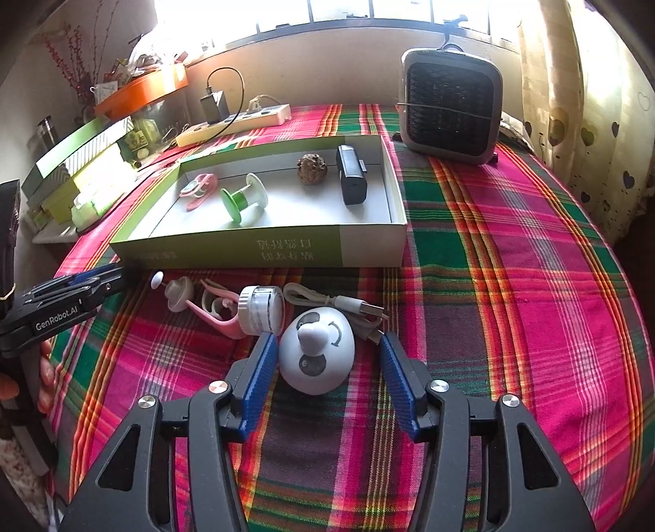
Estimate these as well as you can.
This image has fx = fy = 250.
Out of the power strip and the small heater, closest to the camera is the small heater.
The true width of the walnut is 2.7cm.
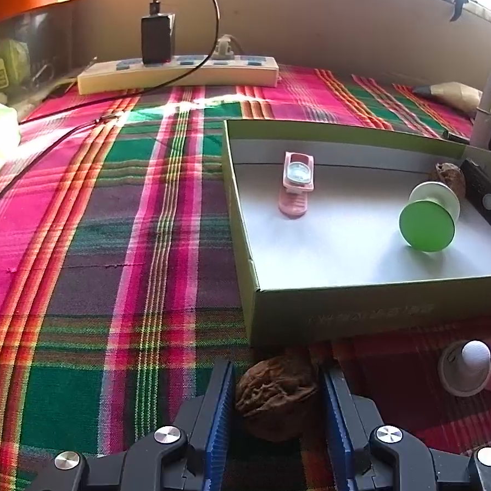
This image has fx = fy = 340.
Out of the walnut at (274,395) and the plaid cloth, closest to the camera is the walnut.
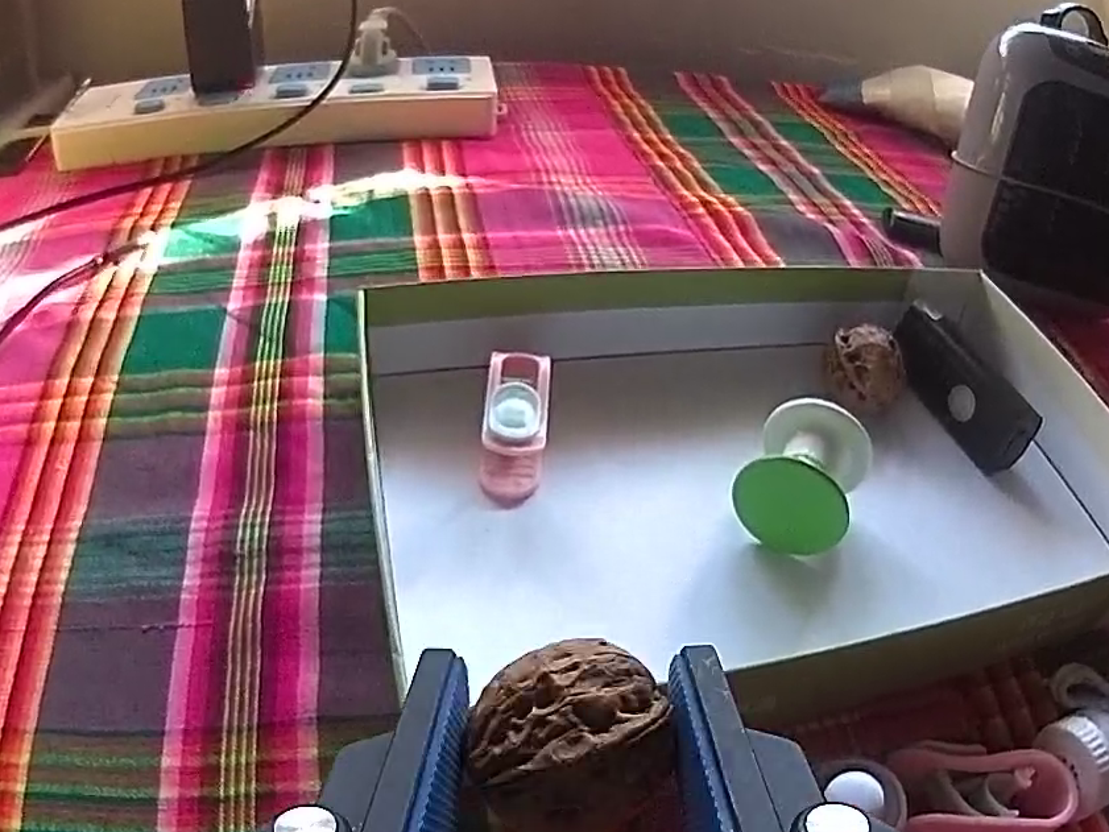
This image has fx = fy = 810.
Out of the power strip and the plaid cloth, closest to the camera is the plaid cloth.
